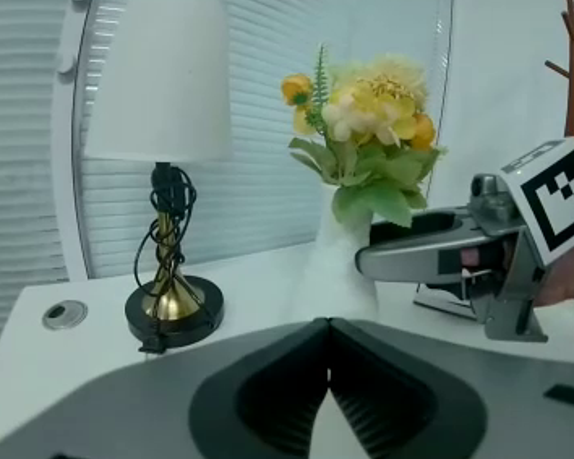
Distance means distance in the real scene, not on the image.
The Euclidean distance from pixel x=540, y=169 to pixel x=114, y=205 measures 506 mm.
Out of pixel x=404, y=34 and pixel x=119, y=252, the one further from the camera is pixel x=404, y=34.
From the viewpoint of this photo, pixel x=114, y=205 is 358 mm away.
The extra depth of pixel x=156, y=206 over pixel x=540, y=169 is 158 mm.
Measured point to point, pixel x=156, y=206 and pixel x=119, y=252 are 194 mm apart.
